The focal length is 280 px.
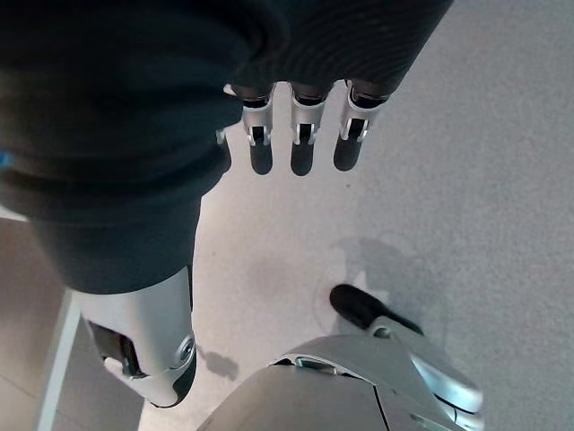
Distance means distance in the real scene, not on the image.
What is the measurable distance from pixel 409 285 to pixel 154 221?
1.887 feet

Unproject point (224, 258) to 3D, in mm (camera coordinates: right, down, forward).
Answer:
(-118, 72, 691)

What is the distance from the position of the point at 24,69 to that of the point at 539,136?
72.4 centimetres

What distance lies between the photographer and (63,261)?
70 millimetres

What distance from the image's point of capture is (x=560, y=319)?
1.528 feet

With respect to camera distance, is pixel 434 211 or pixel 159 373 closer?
pixel 159 373

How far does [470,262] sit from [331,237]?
0.256 m

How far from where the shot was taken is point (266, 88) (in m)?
0.136

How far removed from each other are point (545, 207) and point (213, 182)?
0.654 m

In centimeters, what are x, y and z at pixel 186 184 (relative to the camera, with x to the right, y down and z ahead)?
(-2.0, -1.0, 6.5)

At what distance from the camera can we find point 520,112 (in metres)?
0.532

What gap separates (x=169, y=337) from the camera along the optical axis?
96mm

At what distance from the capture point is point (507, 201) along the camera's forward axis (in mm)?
518

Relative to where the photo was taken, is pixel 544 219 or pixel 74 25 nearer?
pixel 74 25

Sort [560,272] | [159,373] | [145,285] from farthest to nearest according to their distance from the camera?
[560,272], [159,373], [145,285]

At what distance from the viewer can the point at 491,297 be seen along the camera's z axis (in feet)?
1.652

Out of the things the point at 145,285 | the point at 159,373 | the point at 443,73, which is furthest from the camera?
the point at 443,73

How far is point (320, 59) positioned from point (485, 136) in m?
0.626

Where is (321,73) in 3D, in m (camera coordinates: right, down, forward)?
(0.014, -0.046, 0.084)

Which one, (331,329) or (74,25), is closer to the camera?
(74,25)

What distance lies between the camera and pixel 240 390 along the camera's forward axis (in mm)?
155

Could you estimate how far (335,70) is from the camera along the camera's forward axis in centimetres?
8.3

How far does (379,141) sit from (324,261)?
283 mm
